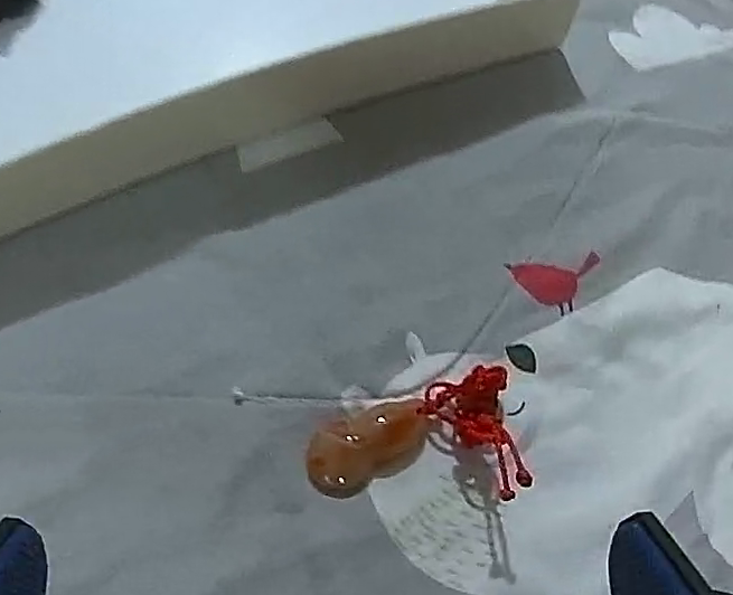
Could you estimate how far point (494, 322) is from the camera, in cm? ~20.1 centimetres
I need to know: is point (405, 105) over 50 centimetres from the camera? no
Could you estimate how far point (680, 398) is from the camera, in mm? ~196 millimetres
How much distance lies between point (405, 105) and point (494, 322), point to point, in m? ~0.086 metres
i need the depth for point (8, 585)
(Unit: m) ~0.088 metres
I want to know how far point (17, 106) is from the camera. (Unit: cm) ~22.2 centimetres
